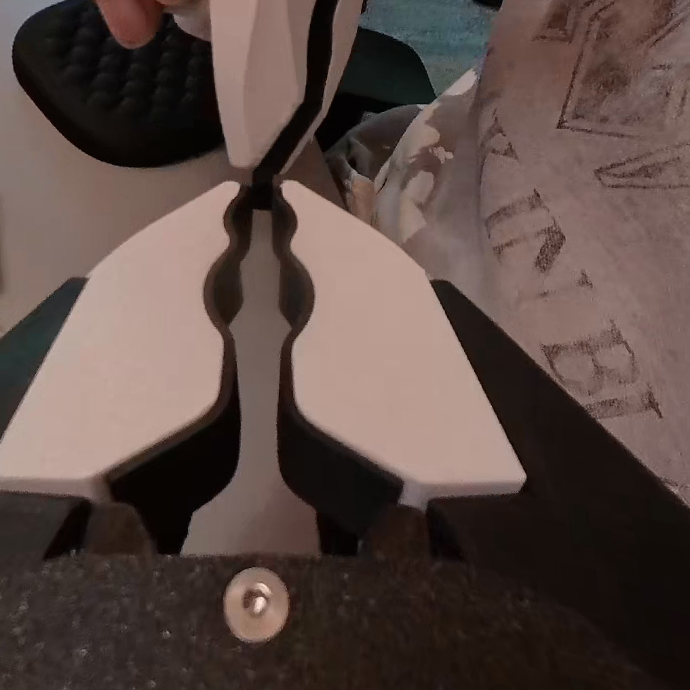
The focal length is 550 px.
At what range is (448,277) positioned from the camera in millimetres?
266

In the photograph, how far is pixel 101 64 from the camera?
0.259 meters

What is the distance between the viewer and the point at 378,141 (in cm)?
37.9

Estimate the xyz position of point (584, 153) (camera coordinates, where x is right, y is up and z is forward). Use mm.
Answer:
(94, 78, 222)

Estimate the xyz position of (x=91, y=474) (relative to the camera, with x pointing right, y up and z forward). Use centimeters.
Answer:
(-2.9, -1.4, 6.4)

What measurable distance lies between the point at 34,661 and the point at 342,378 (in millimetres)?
46

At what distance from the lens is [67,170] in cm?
24.8

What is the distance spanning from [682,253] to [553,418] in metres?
0.152

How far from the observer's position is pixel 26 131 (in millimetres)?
247

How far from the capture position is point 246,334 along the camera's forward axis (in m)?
0.254

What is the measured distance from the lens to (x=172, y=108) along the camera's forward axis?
0.264 m

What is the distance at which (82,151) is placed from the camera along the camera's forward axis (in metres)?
0.255

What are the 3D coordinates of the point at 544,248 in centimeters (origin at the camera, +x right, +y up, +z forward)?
(7.9, 4.1, 23.0)

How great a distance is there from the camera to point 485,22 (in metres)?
1.929
